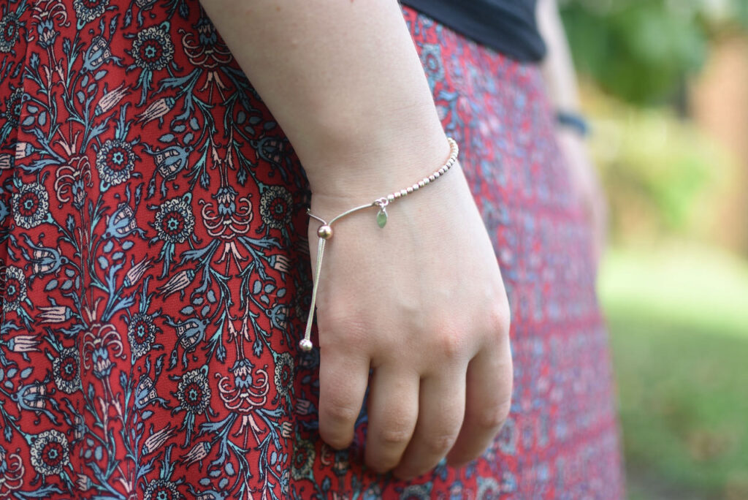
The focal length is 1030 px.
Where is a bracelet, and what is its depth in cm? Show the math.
Location: (379, 221)
Endpoints: (299, 345), (449, 137)
Span in pixels = √((449 − 299)² + (345 − 137)²) = 256 px
Actual span ≈ 9.8 cm
Distance = focal length × actual span ÷ span in pixels = 1030 × 9.8 ÷ 256 = 39.4 cm
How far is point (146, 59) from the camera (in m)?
0.408
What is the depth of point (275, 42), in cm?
37.5
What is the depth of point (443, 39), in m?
0.473
